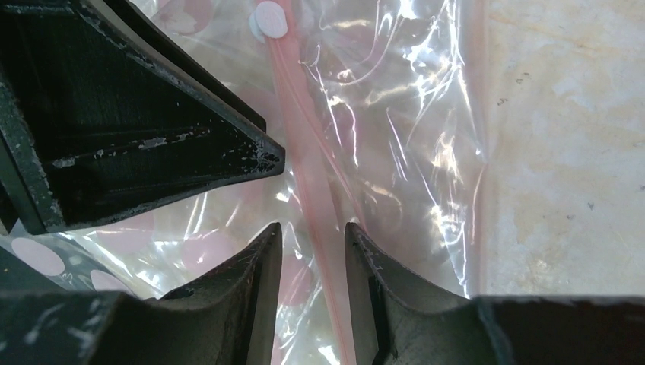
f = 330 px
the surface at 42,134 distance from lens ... 9 cm
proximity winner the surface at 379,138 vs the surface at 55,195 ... the surface at 55,195
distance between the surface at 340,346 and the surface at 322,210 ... 7 cm
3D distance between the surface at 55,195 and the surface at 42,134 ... 2 cm
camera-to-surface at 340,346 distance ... 16 cm
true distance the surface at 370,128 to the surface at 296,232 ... 6 cm
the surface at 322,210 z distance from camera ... 17 cm
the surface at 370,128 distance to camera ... 16 cm
